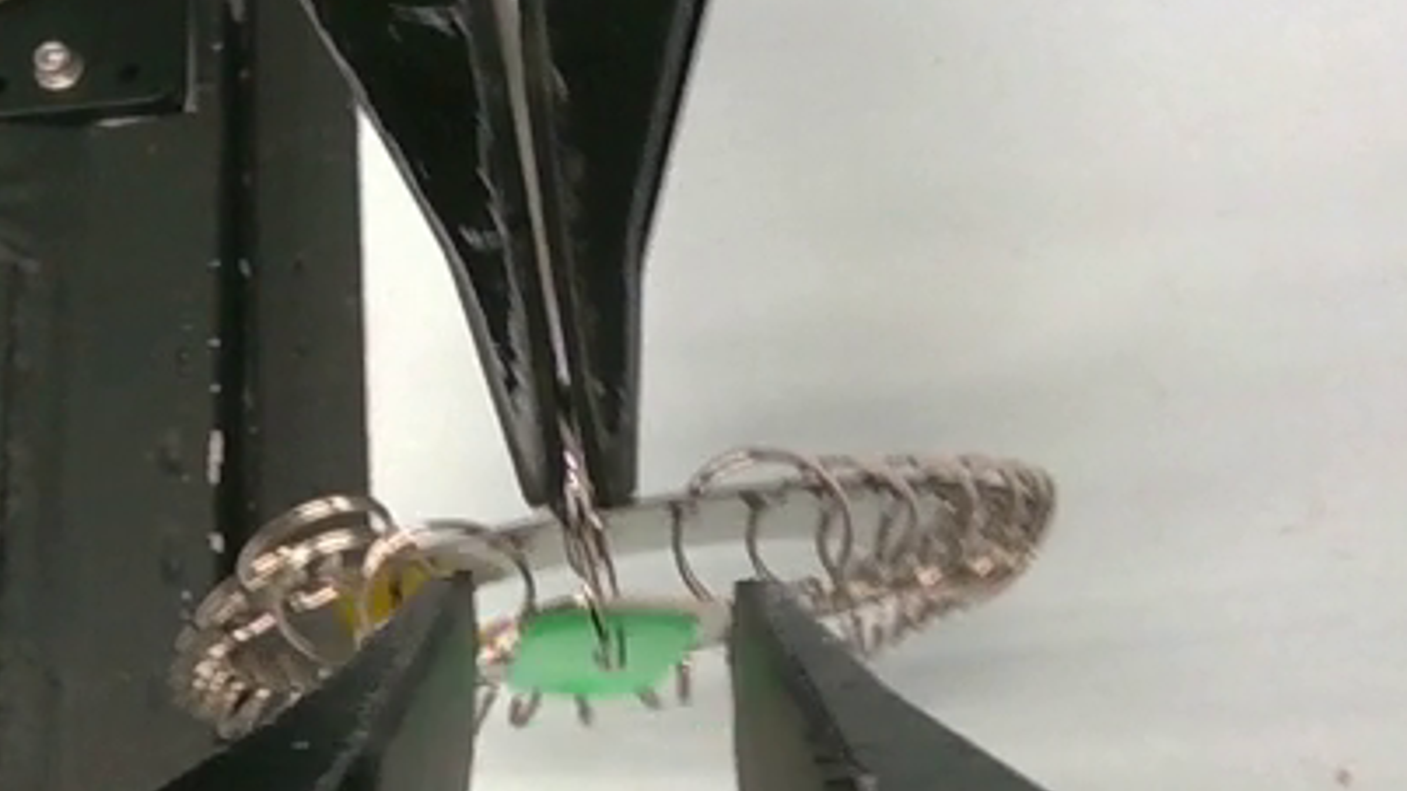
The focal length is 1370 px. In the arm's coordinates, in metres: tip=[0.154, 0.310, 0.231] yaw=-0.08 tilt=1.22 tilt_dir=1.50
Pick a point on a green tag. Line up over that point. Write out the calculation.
Green tag: at (554, 659)
Where the gripper would land: (607, 636)
Offset right in the picture ≈ -0.007 m
Offset up in the picture ≈ -0.002 m
Picture right, in the arm's axes = (cos(yaw), sin(yaw)) = (cos(-0.08), sin(-0.08)) = (0.997, -0.080)
Picture up, in the arm's axes = (-sin(yaw), cos(yaw)) = (0.080, 0.997)
Move = offset right · picture right + offset up · picture up = -0.007 · (0.997, -0.080) + (-0.002) · (0.080, 0.997) = (-0.007, -0.001) m
Target = tip + move = (0.154, 0.310) + (-0.007, -0.001) = (0.147, 0.309) m
Length of the move = √((-0.007)² + (-0.001)²) = 0.007 m
Lined up before the move (within 0.02 m)? 0.007 < 0.02, so yes
